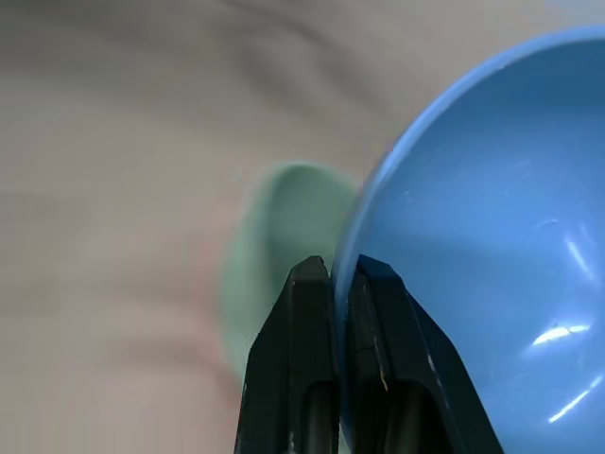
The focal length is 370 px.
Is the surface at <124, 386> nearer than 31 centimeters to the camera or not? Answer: Yes.
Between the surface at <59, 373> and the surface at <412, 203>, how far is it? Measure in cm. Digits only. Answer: 16.4
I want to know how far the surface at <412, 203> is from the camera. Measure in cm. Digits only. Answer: 11.0
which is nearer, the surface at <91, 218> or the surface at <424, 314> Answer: surface at <424, 314>
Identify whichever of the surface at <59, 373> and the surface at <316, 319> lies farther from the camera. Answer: surface at <59, 373>
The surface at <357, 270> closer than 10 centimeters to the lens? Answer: Yes.
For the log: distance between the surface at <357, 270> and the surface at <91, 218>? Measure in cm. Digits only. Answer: 16.2
